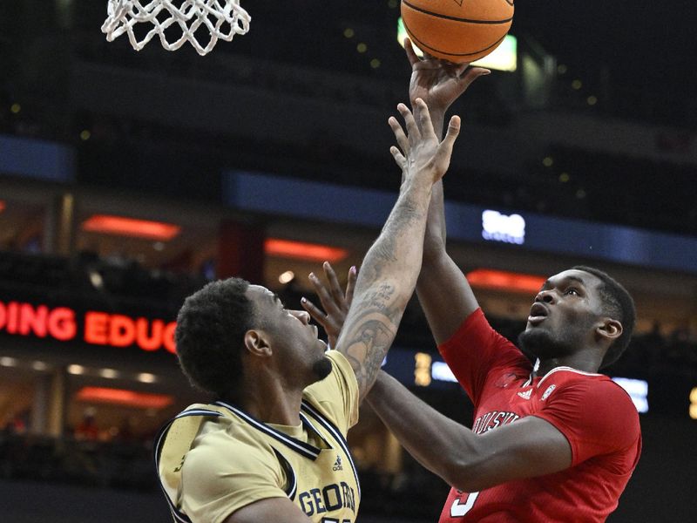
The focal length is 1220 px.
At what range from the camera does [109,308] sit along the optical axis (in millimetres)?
15430

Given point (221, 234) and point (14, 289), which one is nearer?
point (14, 289)

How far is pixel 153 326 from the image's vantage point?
15.8 meters

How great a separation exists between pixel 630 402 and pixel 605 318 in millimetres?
321

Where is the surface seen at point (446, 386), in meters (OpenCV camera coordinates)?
(1.35, 1.72, 16.70)

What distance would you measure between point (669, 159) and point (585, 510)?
61.1ft

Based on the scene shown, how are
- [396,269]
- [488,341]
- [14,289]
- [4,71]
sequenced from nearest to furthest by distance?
[396,269] < [488,341] < [14,289] < [4,71]

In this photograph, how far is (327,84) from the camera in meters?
20.0

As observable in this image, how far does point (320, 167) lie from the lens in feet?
58.2

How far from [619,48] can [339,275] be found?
259 inches

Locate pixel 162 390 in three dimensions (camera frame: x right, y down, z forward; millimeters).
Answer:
(-3133, 2179, 20469)

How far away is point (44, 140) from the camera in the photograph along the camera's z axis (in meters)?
16.3

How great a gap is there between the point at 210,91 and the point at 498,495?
50.4 ft

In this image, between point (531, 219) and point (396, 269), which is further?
point (531, 219)

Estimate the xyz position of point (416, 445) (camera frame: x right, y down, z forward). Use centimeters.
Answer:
(19, 53, 348)

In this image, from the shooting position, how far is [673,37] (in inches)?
845

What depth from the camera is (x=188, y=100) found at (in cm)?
1836

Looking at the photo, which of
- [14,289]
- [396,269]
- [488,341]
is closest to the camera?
[396,269]

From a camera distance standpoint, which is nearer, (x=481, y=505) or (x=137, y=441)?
(x=481, y=505)

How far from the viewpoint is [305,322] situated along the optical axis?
3.20 meters

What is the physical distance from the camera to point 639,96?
21797 mm

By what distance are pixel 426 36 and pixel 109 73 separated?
14.7 m

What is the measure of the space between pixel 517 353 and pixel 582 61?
62.1ft
